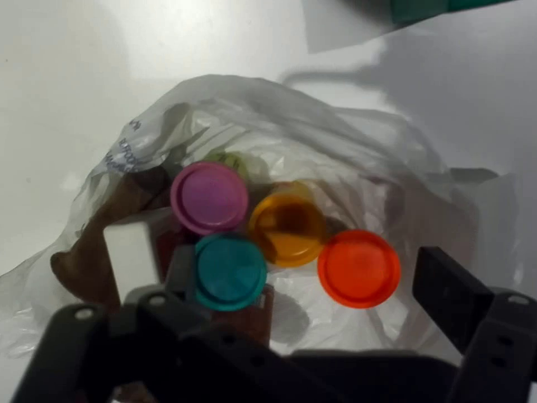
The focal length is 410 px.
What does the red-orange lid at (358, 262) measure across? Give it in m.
0.05 m
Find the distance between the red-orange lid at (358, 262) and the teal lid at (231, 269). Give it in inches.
3 in
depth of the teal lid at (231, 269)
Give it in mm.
256 mm
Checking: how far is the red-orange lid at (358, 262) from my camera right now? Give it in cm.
26 cm
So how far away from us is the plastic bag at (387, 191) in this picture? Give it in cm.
29 cm
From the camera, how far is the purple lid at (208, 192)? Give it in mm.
266 mm
